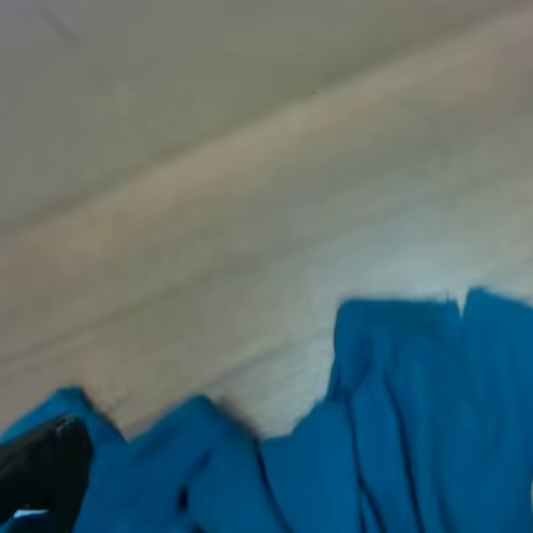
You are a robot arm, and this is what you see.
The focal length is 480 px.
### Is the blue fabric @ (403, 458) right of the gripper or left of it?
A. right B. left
A. right

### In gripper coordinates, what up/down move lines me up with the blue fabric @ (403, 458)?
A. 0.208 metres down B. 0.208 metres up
A. 0.208 metres down

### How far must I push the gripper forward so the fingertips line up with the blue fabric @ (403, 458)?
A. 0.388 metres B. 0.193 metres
B. 0.193 metres

